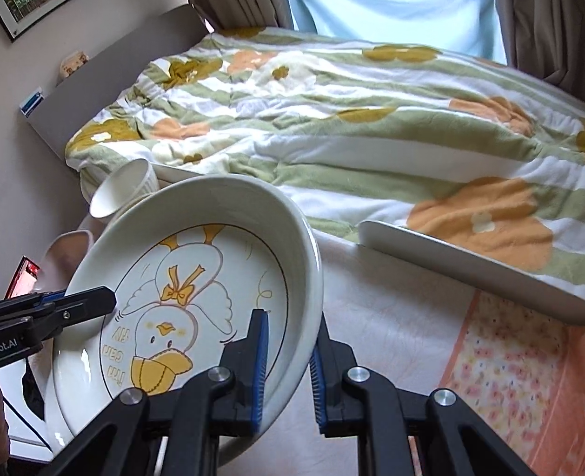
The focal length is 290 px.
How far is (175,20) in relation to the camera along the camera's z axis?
1102 mm

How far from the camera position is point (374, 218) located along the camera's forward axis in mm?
492

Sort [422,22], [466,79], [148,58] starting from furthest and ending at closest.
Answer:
[148,58]
[422,22]
[466,79]

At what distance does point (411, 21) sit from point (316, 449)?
1.42 metres

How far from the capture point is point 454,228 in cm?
42.4

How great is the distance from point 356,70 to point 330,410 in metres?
0.95

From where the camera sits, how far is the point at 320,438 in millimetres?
171

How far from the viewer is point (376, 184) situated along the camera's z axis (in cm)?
52.5

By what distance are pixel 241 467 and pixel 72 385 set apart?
0.461 ft

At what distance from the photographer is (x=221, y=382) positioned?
2.75 inches

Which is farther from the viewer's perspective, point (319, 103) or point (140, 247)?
point (319, 103)

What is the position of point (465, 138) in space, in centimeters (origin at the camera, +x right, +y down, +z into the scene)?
(32.4, -18.8, 44.1)

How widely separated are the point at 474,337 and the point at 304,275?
0.17 m

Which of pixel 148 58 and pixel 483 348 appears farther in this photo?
pixel 148 58

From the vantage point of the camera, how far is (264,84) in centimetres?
88.5

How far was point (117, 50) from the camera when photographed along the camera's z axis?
0.94 metres

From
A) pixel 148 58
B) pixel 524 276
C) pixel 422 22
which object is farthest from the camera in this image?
pixel 148 58

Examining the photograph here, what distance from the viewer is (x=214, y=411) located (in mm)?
63

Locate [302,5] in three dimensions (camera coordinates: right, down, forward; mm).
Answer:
(60, -1206, 1119)

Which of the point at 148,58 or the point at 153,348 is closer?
the point at 153,348

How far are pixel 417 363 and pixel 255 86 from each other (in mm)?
974

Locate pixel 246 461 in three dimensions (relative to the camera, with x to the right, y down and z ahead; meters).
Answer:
(-0.034, 0.173, 0.170)

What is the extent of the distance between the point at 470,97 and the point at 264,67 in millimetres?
720
